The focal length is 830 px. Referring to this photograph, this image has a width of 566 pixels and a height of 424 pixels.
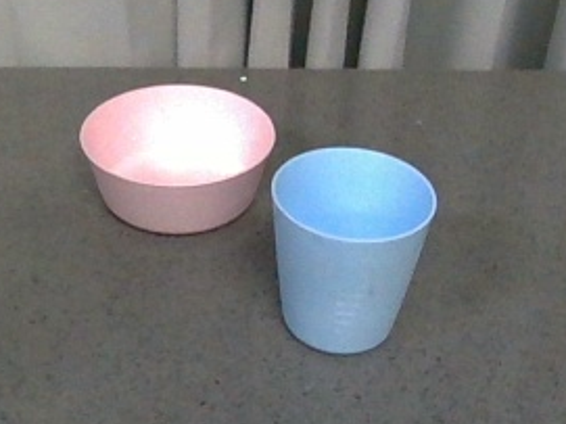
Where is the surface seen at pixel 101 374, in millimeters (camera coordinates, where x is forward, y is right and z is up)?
(406, -90, -81)

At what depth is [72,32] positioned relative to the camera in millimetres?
677

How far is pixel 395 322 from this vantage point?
45.4 centimetres

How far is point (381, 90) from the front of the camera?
2.246ft

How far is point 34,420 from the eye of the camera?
37.9cm

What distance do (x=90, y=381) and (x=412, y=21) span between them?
1.383ft

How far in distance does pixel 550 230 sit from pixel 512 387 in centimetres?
14.5

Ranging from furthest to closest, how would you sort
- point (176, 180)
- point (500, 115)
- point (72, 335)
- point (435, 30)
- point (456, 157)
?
point (435, 30)
point (500, 115)
point (456, 157)
point (176, 180)
point (72, 335)

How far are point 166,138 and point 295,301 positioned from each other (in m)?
0.19

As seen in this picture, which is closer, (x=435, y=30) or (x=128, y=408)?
(x=128, y=408)

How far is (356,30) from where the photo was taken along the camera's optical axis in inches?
27.59

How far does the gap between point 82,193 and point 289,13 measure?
24.4 centimetres

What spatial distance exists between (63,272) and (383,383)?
188mm

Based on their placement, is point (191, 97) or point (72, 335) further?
point (191, 97)

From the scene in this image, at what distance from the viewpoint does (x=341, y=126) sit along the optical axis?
0.63 meters

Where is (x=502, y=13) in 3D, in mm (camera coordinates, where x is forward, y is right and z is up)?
(691, 174, 160)

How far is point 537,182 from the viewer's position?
1.905ft

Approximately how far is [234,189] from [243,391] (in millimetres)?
132

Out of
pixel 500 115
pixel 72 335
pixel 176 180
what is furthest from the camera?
pixel 500 115

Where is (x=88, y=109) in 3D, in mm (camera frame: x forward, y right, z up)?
(632, -151, 80)

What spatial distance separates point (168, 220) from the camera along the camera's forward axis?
49.4cm

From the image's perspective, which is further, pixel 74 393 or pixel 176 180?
pixel 176 180

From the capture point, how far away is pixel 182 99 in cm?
56.4
